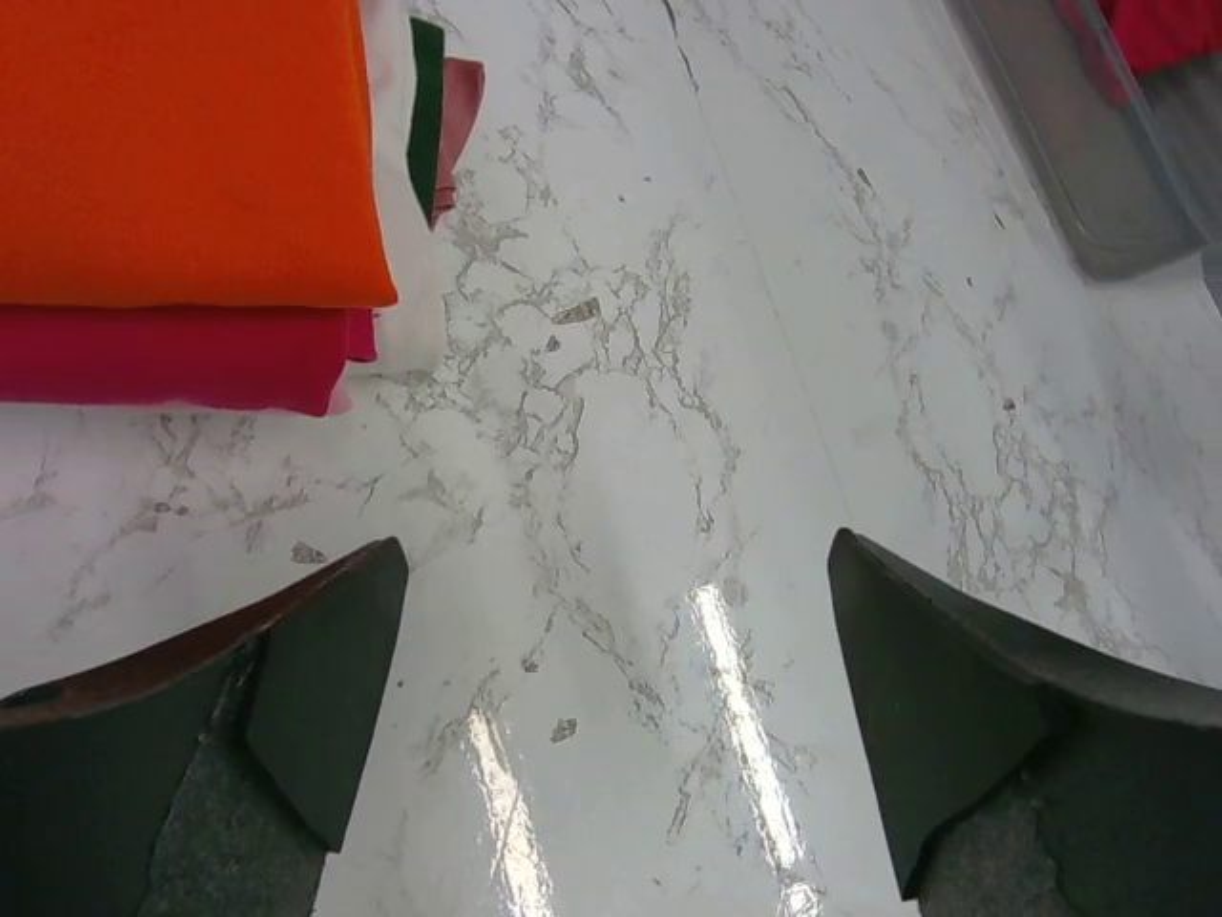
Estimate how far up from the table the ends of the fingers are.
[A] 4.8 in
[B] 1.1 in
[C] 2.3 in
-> [A]
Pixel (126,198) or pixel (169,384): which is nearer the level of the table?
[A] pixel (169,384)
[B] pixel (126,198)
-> [A]
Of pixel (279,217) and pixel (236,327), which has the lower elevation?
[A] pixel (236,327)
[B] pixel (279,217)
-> [A]
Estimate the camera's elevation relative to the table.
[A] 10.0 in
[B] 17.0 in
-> [A]
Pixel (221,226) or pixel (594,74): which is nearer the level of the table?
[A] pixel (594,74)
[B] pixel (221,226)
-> [A]
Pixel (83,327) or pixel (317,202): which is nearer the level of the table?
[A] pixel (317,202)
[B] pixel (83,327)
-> [B]
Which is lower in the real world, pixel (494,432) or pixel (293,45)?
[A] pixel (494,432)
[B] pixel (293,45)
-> [A]
